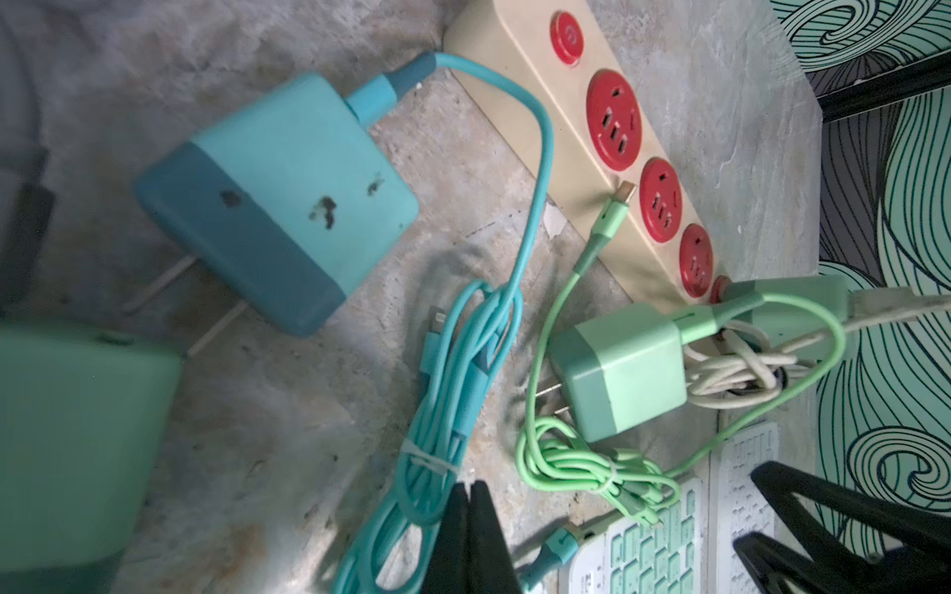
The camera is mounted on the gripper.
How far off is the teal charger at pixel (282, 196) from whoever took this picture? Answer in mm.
Estimated at 70 millimeters.

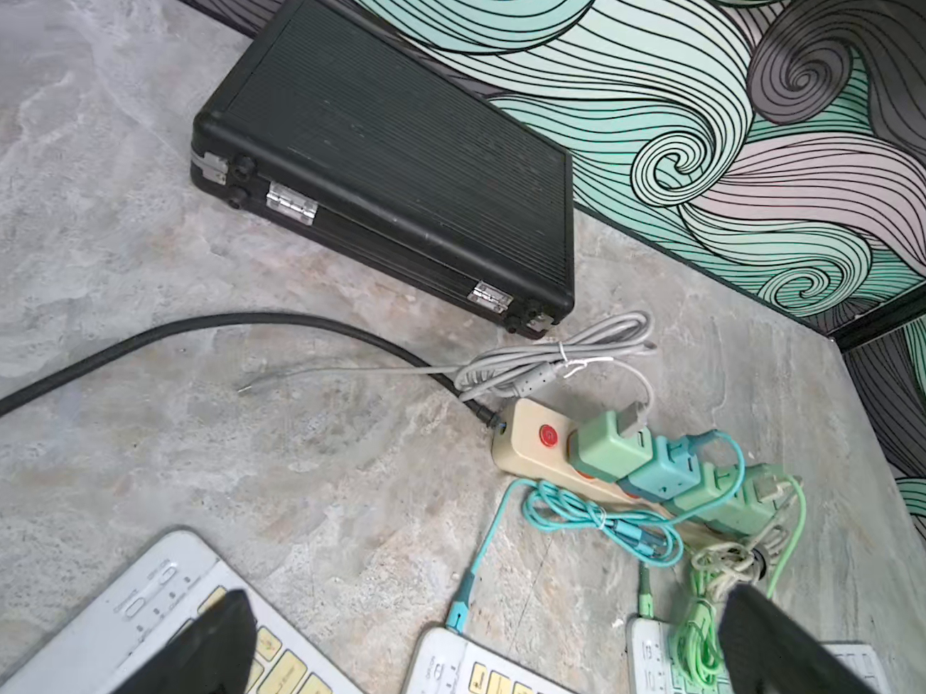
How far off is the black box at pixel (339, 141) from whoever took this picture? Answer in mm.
Estimated at 352 millimeters.

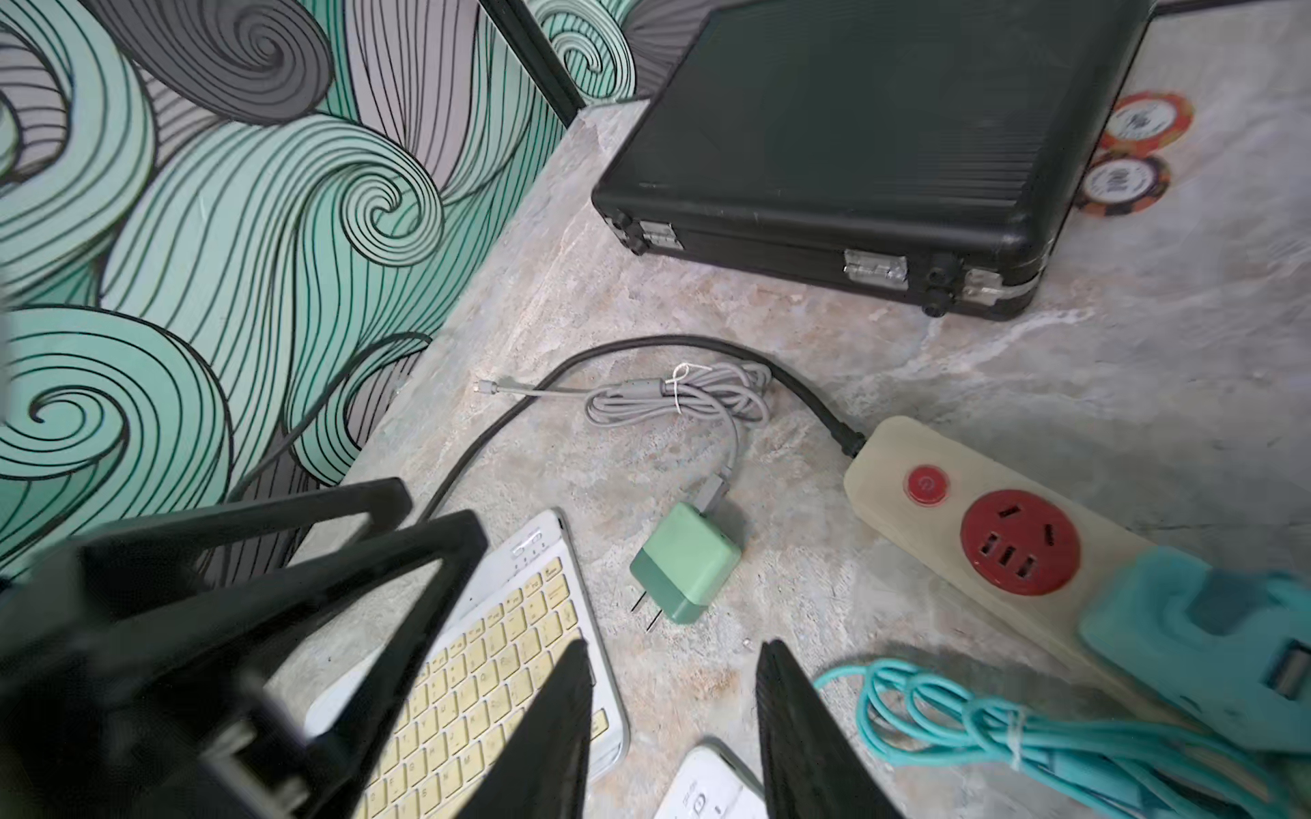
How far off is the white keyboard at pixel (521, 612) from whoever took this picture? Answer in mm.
Estimated at 299 millimeters.

